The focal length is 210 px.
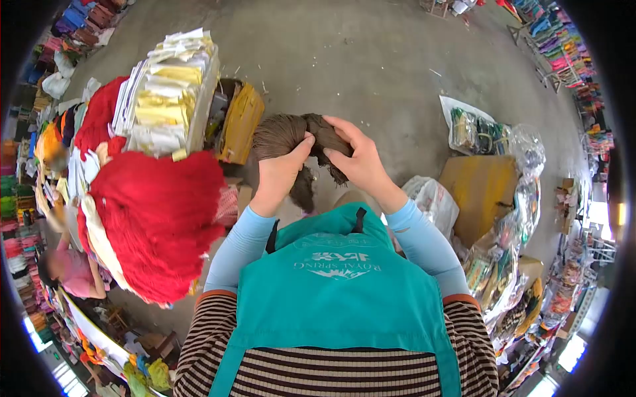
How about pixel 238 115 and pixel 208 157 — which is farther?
pixel 238 115

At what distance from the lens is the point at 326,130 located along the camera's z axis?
0.323 m

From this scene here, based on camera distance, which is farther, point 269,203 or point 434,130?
point 434,130

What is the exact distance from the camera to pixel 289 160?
305mm

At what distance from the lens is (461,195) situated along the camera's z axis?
1031 millimetres

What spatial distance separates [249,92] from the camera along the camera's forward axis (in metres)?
0.989

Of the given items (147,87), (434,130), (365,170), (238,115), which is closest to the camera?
(365,170)

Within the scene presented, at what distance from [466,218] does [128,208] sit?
1.629m

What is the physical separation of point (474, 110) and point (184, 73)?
2014 mm

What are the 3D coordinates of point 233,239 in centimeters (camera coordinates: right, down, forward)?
(-13.3, 7.7, 32.9)

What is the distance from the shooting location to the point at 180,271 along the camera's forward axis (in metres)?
0.520

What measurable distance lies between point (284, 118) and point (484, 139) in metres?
1.697

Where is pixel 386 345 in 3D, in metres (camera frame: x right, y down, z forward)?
(0.070, 0.140, 0.141)

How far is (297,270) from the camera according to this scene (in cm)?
23.7

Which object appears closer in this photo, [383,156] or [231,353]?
[231,353]

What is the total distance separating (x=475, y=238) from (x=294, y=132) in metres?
1.267

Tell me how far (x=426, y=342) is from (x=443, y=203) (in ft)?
3.560

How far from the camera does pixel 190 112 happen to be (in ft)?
1.817

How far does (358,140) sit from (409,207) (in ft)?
0.458

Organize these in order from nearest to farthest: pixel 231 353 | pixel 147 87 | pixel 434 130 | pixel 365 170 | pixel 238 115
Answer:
pixel 231 353
pixel 365 170
pixel 147 87
pixel 238 115
pixel 434 130

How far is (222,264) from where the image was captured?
33.2cm

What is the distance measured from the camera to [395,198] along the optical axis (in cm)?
31.7

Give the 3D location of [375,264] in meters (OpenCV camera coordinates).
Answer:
(0.083, 0.090, 0.244)
